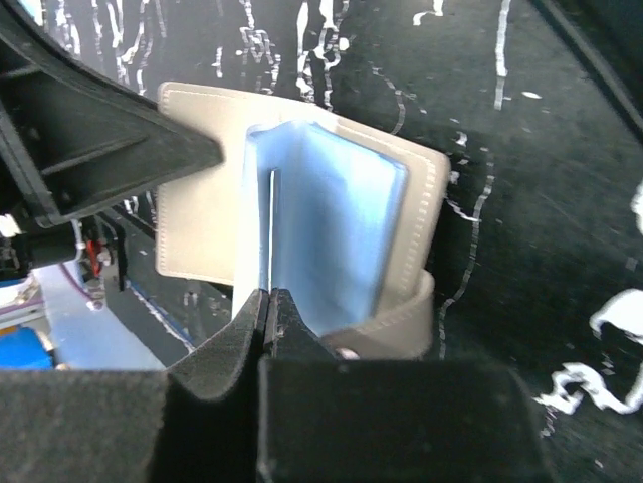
Along the viewing direction, how far away is pixel (214, 302)? No need to be exact.
about 12 in
hey which is further back, pixel (30, 399) or pixel (103, 271)
pixel (103, 271)
How far is pixel (366, 299) from where the picture was taken? No need to be exact.
about 7 in
From the camera, how far is pixel (454, 280)? No need to be exact.
about 7 in
